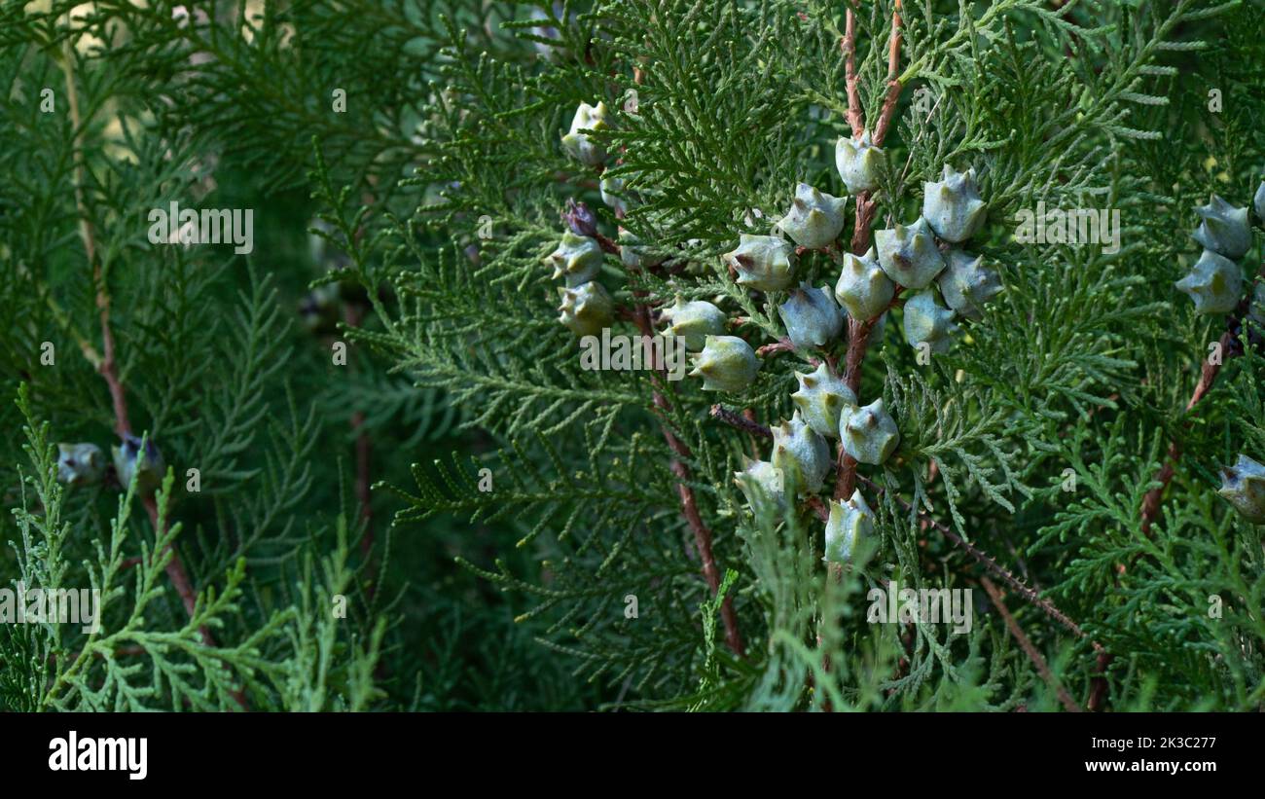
closer: the conifer twig @ <108, 343> or the unripe cone with pointed scale @ <800, 455>: The unripe cone with pointed scale
farther from viewpoint the spot at pixel <29, 358> vs the spot at pixel <839, 380>: The spot at pixel <29, 358>
camera range to the spot at pixel <1093, 306>: 406 millimeters
the spot at pixel <256, 108> depth from viewpoint: 567 millimeters
the conifer twig @ <108, 343> distance from the unripe cone with pointed scale @ <800, 455>: 239 millimeters
the spot at pixel <839, 380> to the spot at pixel <29, 358> dist: 258 millimeters
